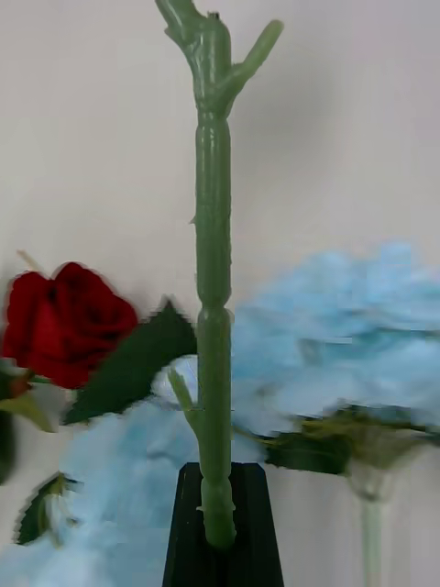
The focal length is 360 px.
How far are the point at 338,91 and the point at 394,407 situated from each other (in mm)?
180

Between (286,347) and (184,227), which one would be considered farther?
(184,227)

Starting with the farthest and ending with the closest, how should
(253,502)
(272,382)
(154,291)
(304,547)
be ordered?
(154,291) → (304,547) → (272,382) → (253,502)

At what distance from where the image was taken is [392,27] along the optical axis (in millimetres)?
201

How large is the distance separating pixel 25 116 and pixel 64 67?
2.53 inches

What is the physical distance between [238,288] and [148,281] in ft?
0.240

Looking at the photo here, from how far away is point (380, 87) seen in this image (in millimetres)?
201

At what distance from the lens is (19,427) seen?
1.063 feet

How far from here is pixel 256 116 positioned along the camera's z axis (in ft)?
0.776

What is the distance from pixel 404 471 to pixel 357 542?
4.7cm

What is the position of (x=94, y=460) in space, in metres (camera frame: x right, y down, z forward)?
(-0.059, 0.081, 0.175)

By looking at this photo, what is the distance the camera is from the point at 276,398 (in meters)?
0.152

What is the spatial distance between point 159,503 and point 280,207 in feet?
0.598

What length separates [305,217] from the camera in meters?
0.216

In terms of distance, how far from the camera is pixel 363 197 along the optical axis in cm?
20.2

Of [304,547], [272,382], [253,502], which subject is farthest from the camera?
[304,547]

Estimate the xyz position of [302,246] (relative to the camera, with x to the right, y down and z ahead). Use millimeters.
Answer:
(52, -29, 216)

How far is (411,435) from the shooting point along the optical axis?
147 millimetres

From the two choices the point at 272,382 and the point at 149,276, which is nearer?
the point at 272,382

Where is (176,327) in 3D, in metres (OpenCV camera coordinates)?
(-0.020, 0.017, 0.189)

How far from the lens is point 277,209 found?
0.738 feet

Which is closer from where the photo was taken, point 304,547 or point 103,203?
point 304,547
